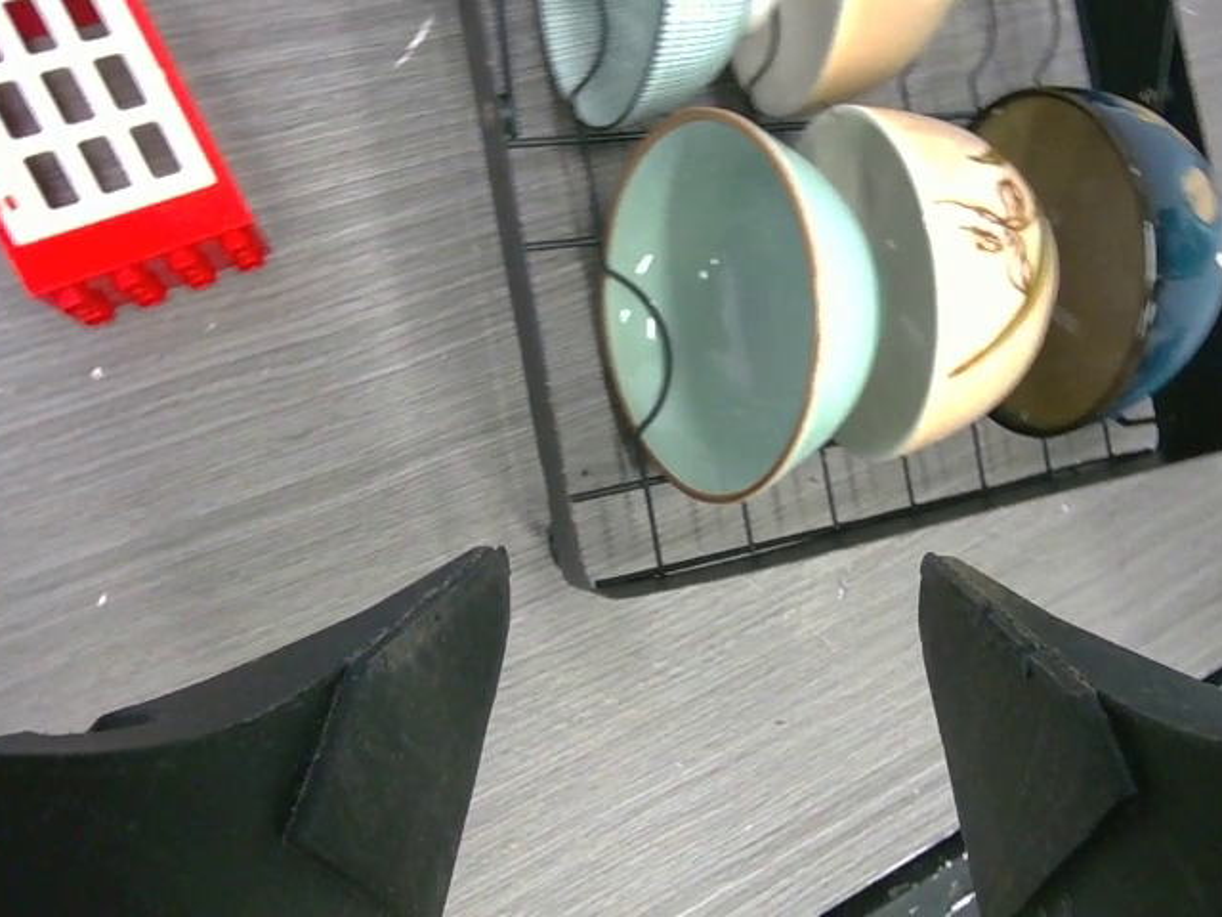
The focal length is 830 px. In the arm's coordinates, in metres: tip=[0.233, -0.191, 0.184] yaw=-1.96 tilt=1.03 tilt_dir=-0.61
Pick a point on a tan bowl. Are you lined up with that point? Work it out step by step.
Tan bowl: pixel (829, 48)
Spot straight below the gripper: (571, 562)
Error right in the picture ≈ 0.064 m
Error up in the picture ≈ 0.160 m
Picture right, in the arm's axes = (cos(yaw), sin(yaw)) = (cos(-1.96), sin(-1.96)) = (-0.379, -0.925)
Picture up, in the arm's axes = (-sin(yaw), cos(yaw)) = (0.925, -0.379)
Move = error right * picture right + error up * picture up = 0.064 * (-0.379, -0.925) + 0.160 * (0.925, -0.379) = (0.124, -0.120) m
Target = tip + move = (0.233, -0.191) + (0.124, -0.120) = (0.357, -0.311) m
Length of the move = sqrt(0.124^2 + (-0.120)^2) = 0.173 m
Lined up (within 0.02 m)? 0.173 >= 0.02, so no
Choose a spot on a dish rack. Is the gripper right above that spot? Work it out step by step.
Dish rack: pixel (644, 539)
Spot straight below the gripper: (571, 562)
Error right in the picture ≈ 0.030 m
Error up in the picture ≈ 0.009 m
Picture right, in the arm's axes = (cos(yaw), sin(yaw)) = (cos(-1.96), sin(-1.96)) = (-0.379, -0.925)
Picture up, in the arm's axes = (-sin(yaw), cos(yaw)) = (0.925, -0.379)
Move = error right * picture right + error up * picture up = 0.030 * (-0.379, -0.925) + 0.009 * (0.925, -0.379) = (-0.003, -0.031) m
Target = tip + move = (0.233, -0.191) + (-0.003, -0.031) = (0.230, -0.222) m
Length of the move = sqrt((-0.003)^2 + (-0.031)^2) = 0.031 m
Lined up (within 0.02 m)? 0.031 >= 0.02, so no
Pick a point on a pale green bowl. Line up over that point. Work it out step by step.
Pale green bowl: pixel (739, 249)
Spot straight below the gripper: (571, 562)
Error right in the picture ≈ 0.045 m
Error up in the picture ≈ 0.103 m
Picture right, in the arm's axes = (cos(yaw), sin(yaw)) = (cos(-1.96), sin(-1.96)) = (-0.379, -0.925)
Picture up, in the arm's axes = (-sin(yaw), cos(yaw)) = (0.925, -0.379)
Move = error right * picture right + error up * picture up = 0.045 * (-0.379, -0.925) + 0.103 * (0.925, -0.379) = (0.078, -0.081) m
Target = tip + move = (0.233, -0.191) + (0.078, -0.081) = (0.311, -0.272) m
Length of the move = sqrt(0.078^2 + (-0.081)^2) = 0.112 m
Lined up already (within 0.02 m)? 0.112 >= 0.02, so no
